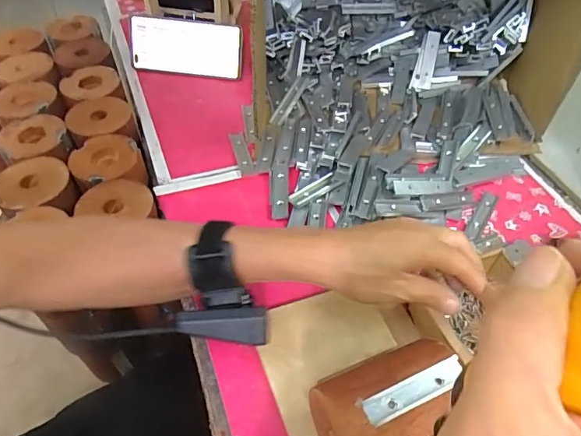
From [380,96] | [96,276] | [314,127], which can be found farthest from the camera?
[380,96]

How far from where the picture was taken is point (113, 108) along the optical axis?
567 mm

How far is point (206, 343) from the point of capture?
15.42 inches

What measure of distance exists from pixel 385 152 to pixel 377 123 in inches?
2.30

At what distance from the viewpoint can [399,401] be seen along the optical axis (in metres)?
0.291

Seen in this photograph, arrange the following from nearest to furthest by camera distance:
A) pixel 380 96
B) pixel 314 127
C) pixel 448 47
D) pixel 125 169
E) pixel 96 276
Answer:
pixel 96 276
pixel 125 169
pixel 314 127
pixel 448 47
pixel 380 96

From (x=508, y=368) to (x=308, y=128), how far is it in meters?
0.475

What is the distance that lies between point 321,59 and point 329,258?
1.365 ft

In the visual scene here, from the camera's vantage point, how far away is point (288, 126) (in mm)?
589

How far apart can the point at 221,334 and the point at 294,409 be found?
8.8cm

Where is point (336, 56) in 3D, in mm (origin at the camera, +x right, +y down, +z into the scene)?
(68, -238, 654)

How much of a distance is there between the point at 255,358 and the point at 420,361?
144 millimetres

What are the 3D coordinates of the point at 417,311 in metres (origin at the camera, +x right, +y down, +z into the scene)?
(0.120, 0.088, 0.418)

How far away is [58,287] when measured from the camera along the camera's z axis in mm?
315

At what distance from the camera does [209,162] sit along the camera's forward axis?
55.4 cm

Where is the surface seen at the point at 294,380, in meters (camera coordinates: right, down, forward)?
(0.004, 0.136, 0.370)

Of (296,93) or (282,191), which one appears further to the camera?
(296,93)

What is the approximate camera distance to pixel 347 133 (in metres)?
0.563

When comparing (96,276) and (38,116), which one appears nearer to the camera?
(96,276)

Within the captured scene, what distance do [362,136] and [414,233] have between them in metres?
0.285

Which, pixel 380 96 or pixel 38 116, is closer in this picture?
pixel 38 116

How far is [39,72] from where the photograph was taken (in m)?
0.628

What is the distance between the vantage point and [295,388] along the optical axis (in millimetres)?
366
